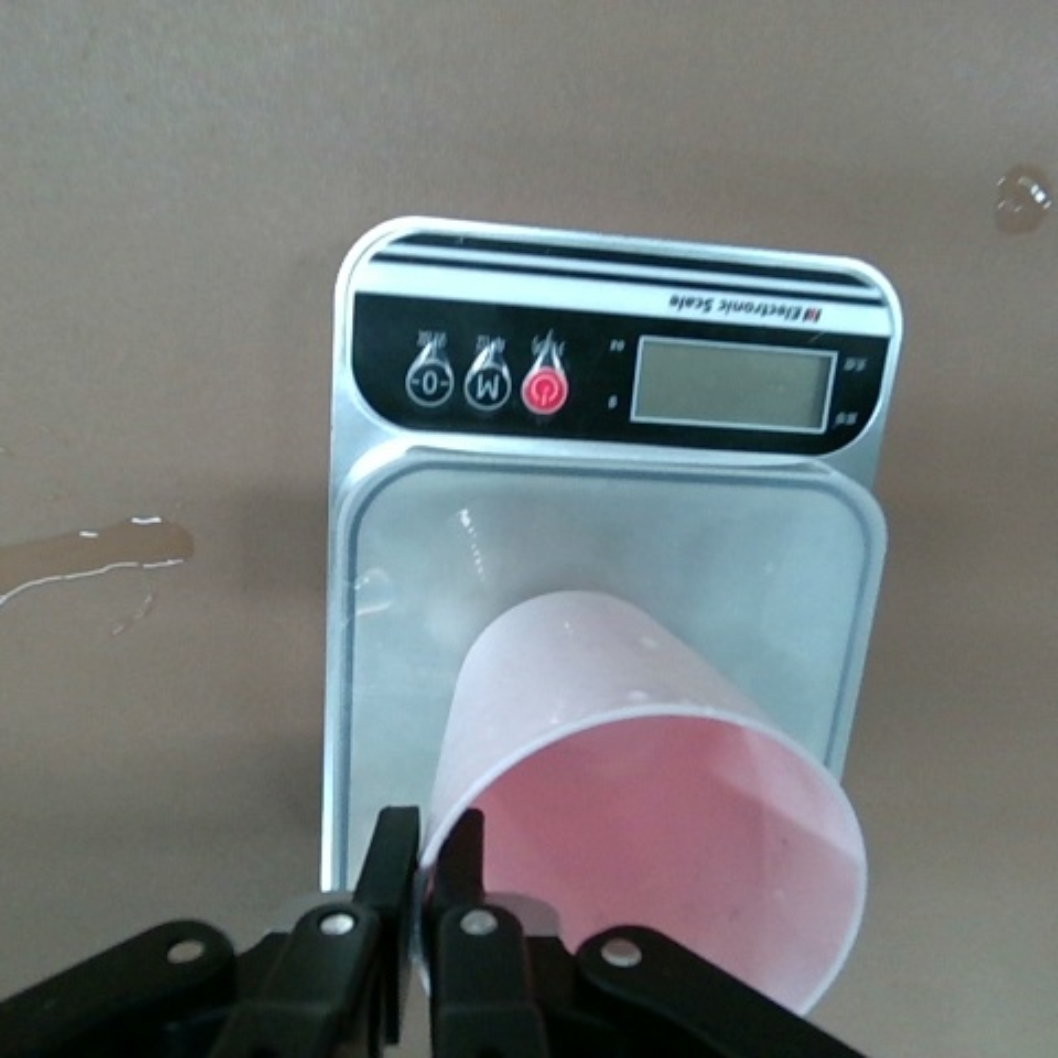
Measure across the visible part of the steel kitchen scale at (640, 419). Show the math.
Actual span ≈ 14.6 cm
Edge pixels: (331, 552), (880, 565)
Span in the image = √((880 - 331)² + (565 - 552)²) = 549 px
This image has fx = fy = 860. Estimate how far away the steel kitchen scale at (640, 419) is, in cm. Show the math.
Depth = focal length · actual span / span in the image = 860 · 14.6 / 549 = 22.9 cm
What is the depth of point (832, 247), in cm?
23.4
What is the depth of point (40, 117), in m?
0.204
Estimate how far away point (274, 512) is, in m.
0.238
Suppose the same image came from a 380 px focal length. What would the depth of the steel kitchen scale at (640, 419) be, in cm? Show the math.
Depth = focal length · actual span / span in the image = 380 · 14.6 / 549 = 10.1 cm
